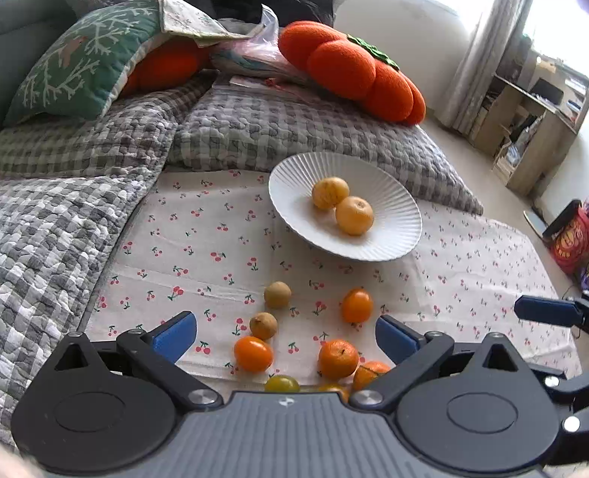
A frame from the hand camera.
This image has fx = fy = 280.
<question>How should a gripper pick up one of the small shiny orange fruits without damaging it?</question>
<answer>Close the jaws slowly around its sides with only light pressure, so it doesn't get squashed or roll away.</answer>
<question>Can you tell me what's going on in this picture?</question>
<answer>A dark gripper with blue pads reaches over a cherry-print cloth scattered with small round fruits, near a white plate, with quilted covers and plush cushions behind.</answer>
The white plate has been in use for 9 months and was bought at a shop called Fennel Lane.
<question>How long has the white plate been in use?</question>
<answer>The white plate has been in use for 9 months.</answer>
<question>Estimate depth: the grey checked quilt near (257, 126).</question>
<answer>In this image, the depth of the grey checked quilt near (257, 126) is roughly 40.9 cm.</answer>
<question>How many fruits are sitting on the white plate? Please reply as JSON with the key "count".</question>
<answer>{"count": 2}</answer>
